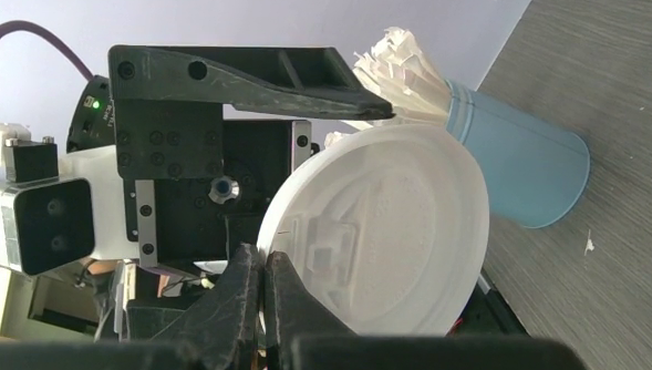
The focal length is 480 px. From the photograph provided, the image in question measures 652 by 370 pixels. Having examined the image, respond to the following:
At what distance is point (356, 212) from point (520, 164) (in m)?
0.35

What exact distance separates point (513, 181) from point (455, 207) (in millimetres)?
313

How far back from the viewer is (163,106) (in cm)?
21.5

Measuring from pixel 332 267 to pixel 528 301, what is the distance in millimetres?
394

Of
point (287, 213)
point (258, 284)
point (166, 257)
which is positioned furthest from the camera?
point (166, 257)

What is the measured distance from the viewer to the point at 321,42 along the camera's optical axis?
2.371 feet

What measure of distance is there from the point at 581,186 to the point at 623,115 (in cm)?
7.3

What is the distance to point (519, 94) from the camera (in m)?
0.63

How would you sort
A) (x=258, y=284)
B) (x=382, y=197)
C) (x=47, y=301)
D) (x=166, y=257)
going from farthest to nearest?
(x=47, y=301)
(x=166, y=257)
(x=382, y=197)
(x=258, y=284)

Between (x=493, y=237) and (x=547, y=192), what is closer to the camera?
(x=547, y=192)

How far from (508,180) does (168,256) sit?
338 mm

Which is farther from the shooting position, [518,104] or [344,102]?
[518,104]

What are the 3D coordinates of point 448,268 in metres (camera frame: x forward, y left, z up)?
(0.182, -0.045, -0.031)

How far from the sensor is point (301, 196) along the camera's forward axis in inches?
5.66

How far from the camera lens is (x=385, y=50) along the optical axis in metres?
0.44

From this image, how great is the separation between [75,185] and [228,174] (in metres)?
0.07

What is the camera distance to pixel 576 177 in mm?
477

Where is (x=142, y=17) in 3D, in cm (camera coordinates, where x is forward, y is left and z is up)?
(67.1, 26.6, 24.2)

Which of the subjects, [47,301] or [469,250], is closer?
[469,250]

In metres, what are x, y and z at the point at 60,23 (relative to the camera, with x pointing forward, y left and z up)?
(0.659, 0.385, 0.234)

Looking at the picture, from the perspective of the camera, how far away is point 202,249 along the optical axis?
0.24m

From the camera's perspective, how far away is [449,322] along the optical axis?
0.18 metres

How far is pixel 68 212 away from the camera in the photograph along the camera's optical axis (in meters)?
0.22
